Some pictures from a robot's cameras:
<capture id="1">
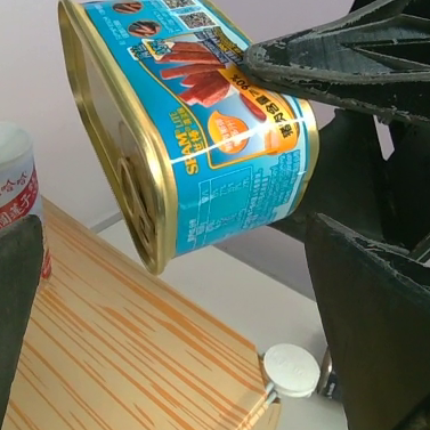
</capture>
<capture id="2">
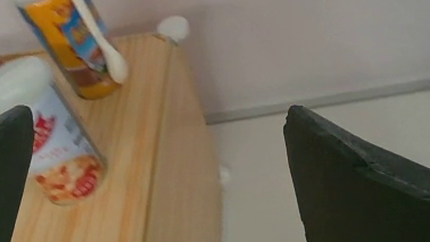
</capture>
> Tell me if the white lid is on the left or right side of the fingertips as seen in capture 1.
Right.
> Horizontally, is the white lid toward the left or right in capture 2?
Left.
